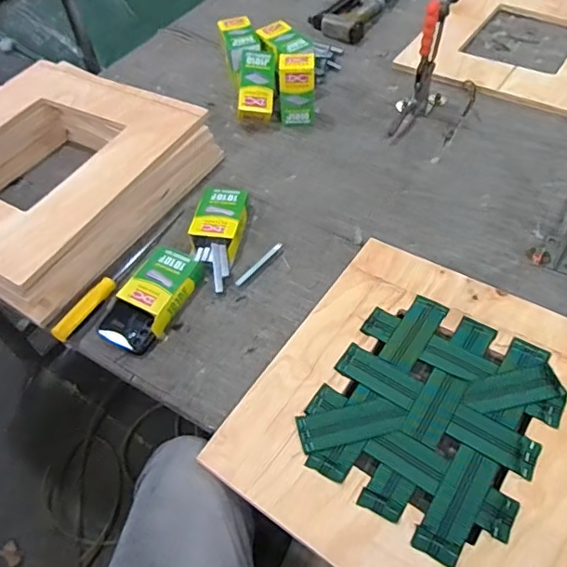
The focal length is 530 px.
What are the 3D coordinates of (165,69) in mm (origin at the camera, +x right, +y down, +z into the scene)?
(-262, -478, 1192)

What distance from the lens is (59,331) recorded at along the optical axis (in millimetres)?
740

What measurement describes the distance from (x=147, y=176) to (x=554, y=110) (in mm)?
756

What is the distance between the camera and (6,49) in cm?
238.1

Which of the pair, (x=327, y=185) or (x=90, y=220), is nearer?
(x=90, y=220)

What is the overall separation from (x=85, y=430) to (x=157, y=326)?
625 millimetres

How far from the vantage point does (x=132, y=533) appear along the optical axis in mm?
594

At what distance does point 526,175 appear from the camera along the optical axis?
91.8 cm

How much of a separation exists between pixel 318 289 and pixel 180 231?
266 mm

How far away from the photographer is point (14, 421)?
1273mm

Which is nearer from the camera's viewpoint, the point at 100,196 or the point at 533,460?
the point at 533,460

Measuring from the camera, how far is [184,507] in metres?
0.596

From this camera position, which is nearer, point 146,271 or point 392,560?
point 392,560

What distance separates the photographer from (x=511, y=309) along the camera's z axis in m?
0.725

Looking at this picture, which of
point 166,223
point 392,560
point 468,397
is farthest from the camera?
point 166,223

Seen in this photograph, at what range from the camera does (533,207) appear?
869 mm

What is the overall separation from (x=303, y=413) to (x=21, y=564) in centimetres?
78.5

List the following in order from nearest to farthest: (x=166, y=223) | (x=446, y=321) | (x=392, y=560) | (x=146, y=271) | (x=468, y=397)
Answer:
(x=392, y=560) < (x=468, y=397) < (x=446, y=321) < (x=146, y=271) < (x=166, y=223)

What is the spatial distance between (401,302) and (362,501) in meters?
0.278

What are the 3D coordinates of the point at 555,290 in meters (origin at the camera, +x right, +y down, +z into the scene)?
(0.388, 0.010, 0.762)

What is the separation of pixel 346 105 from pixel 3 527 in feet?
3.682

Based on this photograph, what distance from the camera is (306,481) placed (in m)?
0.603

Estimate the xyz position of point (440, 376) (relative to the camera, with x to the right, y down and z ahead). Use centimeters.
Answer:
(19.7, 11.8, 67.3)
